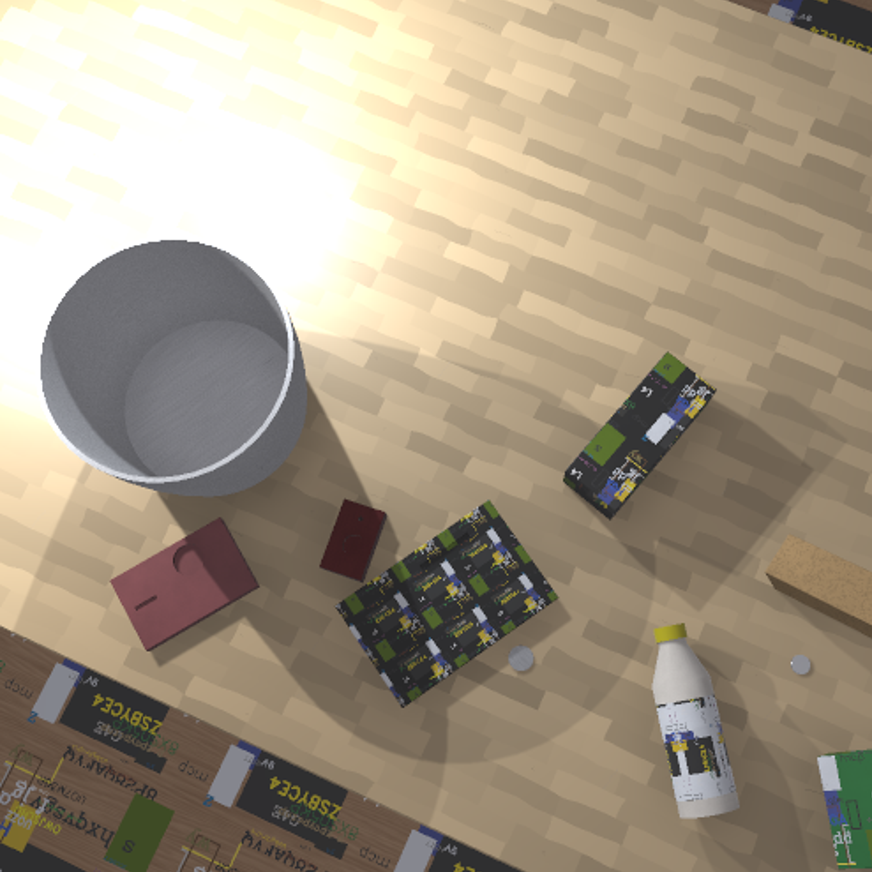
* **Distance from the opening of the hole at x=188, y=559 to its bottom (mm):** 5
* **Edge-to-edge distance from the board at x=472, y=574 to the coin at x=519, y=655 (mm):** 14
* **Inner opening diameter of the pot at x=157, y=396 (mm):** 218
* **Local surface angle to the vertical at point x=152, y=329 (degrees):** 10
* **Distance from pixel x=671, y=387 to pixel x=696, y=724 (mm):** 316
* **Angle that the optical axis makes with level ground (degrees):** 75
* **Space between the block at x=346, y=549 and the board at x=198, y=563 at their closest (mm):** 63
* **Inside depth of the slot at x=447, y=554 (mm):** 4
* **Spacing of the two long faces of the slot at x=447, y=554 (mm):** 13
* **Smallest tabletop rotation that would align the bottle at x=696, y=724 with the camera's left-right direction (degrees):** 80
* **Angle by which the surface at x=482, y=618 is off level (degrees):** 0
